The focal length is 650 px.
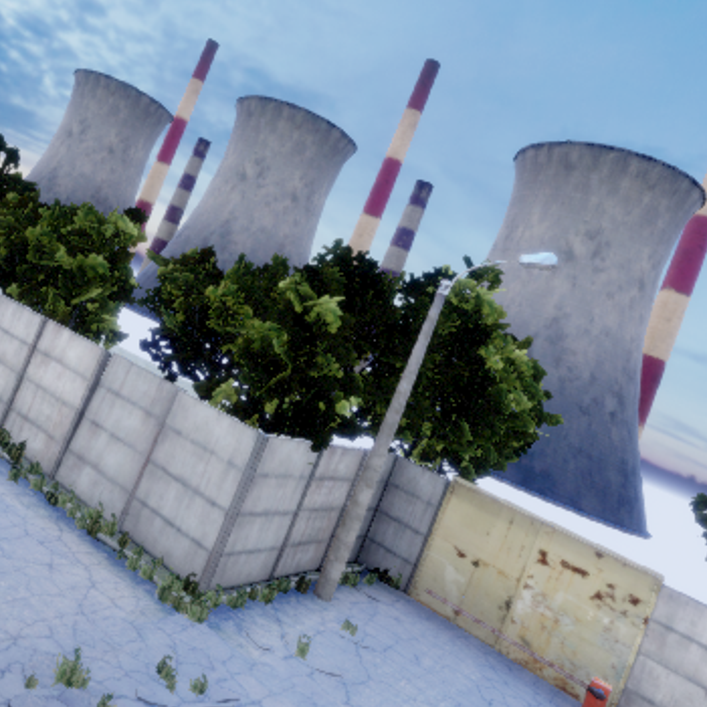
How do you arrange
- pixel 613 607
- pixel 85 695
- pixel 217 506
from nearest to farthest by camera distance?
pixel 85 695
pixel 217 506
pixel 613 607

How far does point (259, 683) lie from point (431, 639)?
298 inches

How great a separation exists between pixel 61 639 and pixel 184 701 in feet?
7.27

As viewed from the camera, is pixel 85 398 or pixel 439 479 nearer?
pixel 85 398

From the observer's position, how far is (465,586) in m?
20.8

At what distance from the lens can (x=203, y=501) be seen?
1475 cm

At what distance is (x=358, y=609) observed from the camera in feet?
59.8

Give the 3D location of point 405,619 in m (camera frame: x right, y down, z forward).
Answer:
(1.22, 7.22, 19.19)

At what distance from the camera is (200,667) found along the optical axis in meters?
11.6

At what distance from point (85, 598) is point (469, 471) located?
20.7m

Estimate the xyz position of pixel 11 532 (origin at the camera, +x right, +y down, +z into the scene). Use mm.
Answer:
(-7144, 3730, 12888)

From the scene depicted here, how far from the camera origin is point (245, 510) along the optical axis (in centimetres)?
1479

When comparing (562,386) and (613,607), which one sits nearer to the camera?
(613,607)

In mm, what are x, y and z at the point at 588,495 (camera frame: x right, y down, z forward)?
(25583, 15522, 80757)

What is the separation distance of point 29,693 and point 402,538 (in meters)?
14.2

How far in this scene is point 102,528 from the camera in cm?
1461

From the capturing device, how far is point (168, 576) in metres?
13.6

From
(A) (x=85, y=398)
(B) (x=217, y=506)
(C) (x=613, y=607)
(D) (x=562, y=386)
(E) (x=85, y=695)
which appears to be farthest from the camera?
(D) (x=562, y=386)

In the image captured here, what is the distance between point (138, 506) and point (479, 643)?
1077 cm

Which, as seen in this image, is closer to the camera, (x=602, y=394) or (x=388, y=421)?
(x=388, y=421)

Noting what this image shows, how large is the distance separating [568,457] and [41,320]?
7275 cm

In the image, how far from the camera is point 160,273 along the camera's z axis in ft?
64.7

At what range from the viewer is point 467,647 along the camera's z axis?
19.4 m
